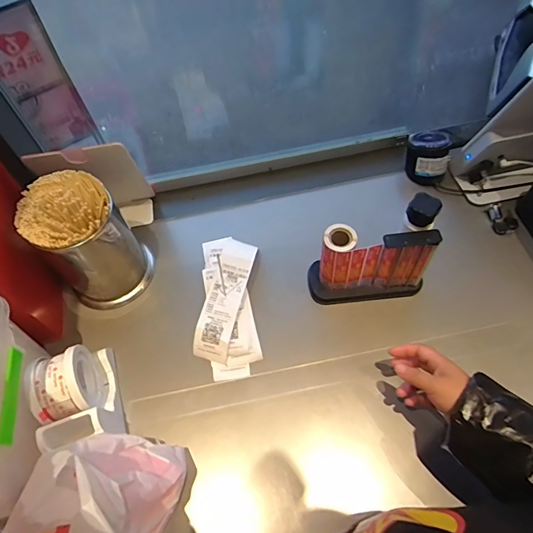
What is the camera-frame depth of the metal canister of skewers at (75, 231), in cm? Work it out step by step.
Edges: (33, 181), (139, 295)
Real span across the view ~ 25.0 cm
Span in the image = sqrt((139 - 33)**2 + (295 - 181)**2) = 156 px
Focal length ~ 390 px
Distance from the camera = focal length * real span / span in the image = 390 * 25.0 / 156 = 62.5 cm
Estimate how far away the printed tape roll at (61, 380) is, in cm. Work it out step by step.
Edges: (28, 399), (103, 371)
Real span across the view ~ 11.0 cm
Span in the image = sqrt((103 - 28)**2 + (399 - 371)**2) = 80 px
Distance from the camera = focal length * real span / span in the image = 390 * 11.0 / 80 = 53.6 cm
